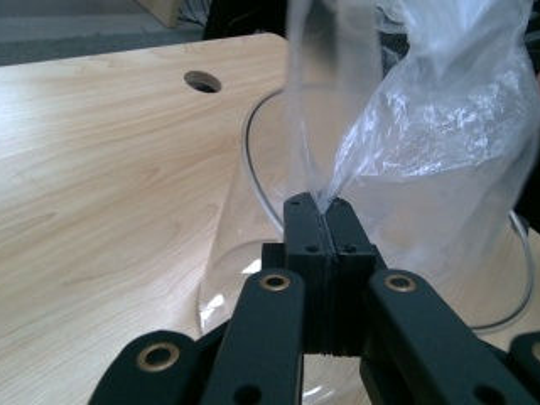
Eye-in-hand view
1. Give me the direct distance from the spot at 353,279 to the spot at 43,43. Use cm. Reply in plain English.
The real-world distance between the spot at 353,279 and the spot at 43,43 is approximately 180.5 cm.
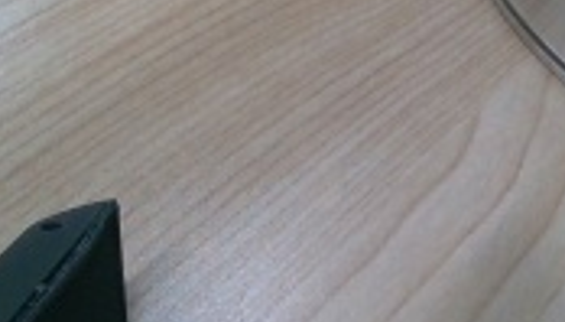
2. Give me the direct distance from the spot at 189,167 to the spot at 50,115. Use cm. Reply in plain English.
The real-world distance between the spot at 189,167 and the spot at 50,115 is approximately 2.6 cm.
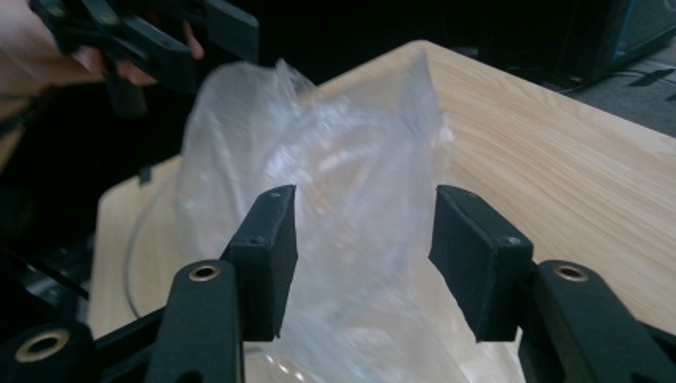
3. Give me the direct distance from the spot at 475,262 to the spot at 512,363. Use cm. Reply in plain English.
The real-world distance between the spot at 475,262 and the spot at 512,363 is approximately 21.5 cm.
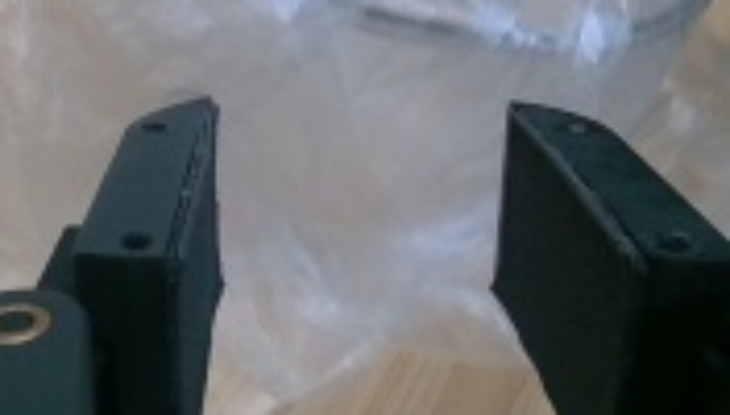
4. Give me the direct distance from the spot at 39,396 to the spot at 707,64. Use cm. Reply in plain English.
The real-world distance between the spot at 39,396 and the spot at 707,64 is approximately 46.9 cm.
